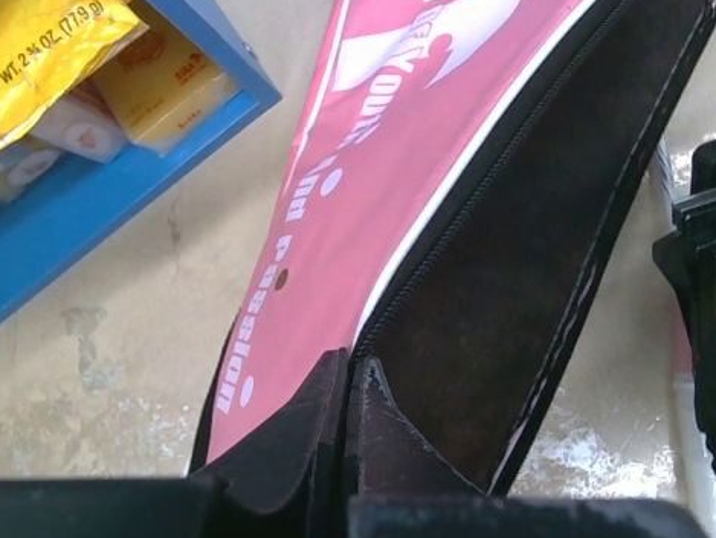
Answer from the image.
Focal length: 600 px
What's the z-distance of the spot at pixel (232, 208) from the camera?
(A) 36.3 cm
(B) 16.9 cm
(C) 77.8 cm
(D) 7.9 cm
A
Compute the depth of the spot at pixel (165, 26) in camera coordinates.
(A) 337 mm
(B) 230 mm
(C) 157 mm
A
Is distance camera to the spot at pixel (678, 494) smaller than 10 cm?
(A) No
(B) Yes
A
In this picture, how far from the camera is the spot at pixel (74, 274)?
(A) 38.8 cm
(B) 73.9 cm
A
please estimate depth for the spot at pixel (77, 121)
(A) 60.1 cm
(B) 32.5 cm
B
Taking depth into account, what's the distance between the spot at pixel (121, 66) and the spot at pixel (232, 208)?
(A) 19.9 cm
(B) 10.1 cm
B
